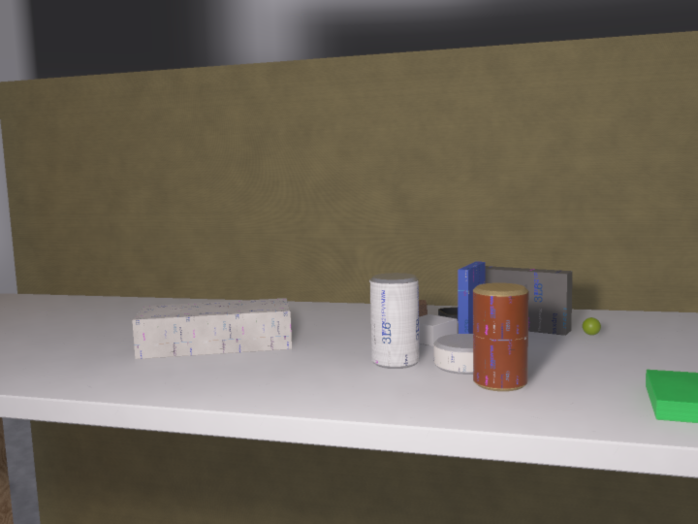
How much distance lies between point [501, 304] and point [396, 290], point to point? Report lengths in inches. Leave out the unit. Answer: 6.0
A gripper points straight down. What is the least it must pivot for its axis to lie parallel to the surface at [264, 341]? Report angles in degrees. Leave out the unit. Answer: 0
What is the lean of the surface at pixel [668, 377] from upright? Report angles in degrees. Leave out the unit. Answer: 90
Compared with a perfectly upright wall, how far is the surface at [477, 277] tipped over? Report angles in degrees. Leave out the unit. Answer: 0
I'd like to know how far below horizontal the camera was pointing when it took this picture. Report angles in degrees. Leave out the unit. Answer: 8
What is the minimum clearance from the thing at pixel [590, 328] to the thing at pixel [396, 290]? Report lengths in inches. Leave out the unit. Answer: 11.4
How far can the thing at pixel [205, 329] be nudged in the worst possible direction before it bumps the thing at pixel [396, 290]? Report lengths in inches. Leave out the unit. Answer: 5.5
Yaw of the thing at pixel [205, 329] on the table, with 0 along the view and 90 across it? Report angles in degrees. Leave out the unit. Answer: 82
